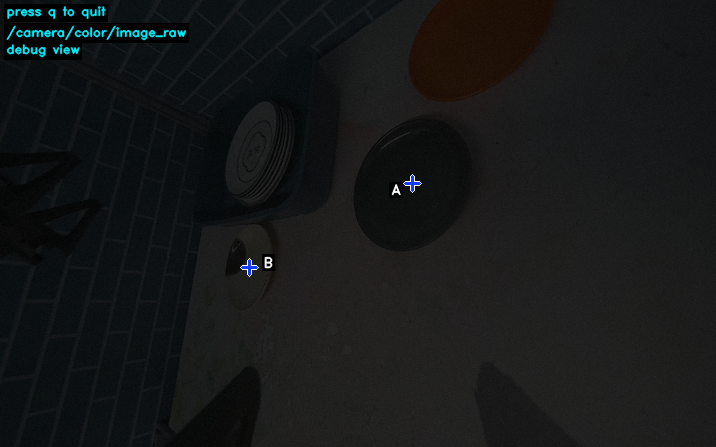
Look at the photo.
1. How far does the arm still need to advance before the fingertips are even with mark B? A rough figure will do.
34 cm
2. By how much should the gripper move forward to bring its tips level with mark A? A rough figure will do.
24 cm
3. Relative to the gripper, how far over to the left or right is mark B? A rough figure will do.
Left by 21 cm
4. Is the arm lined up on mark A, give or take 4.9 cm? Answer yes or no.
No
